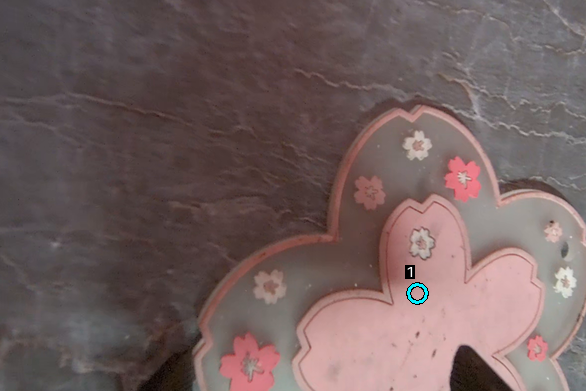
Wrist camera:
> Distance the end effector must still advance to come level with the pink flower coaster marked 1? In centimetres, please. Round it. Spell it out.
three centimetres
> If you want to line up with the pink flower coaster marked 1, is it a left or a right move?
right
